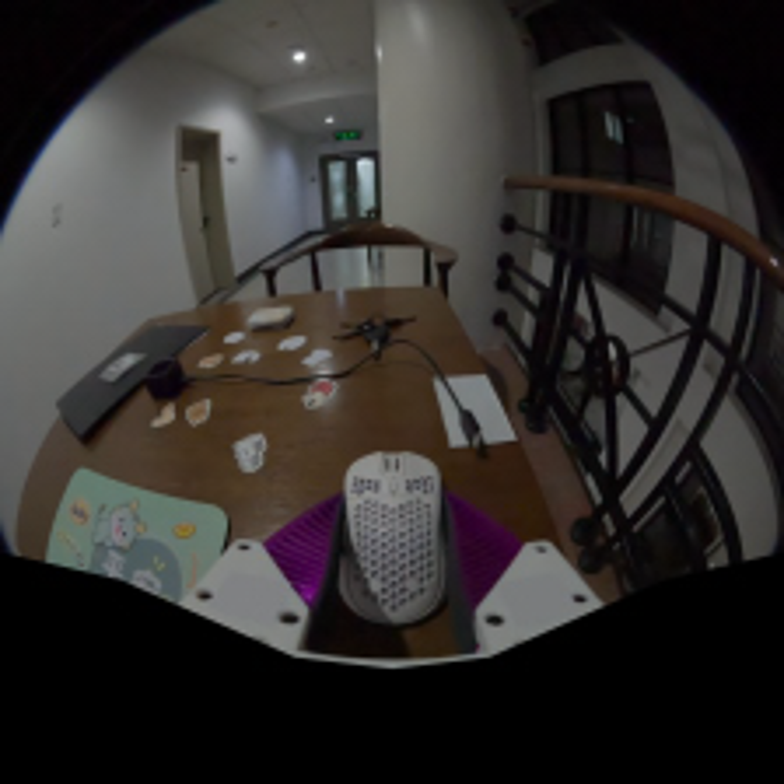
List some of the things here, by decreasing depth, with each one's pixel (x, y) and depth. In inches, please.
wooden chair: [369, 236]; 44.6 in
paper sticker: [313, 358]; 14.5 in
paper sticker: [320, 393]; 12.2 in
white paper sheet: [474, 393]; 11.9 in
black cylindrical object: [166, 379]; 11.8 in
paper sticker: [197, 414]; 11.2 in
paper sticker: [250, 453]; 9.6 in

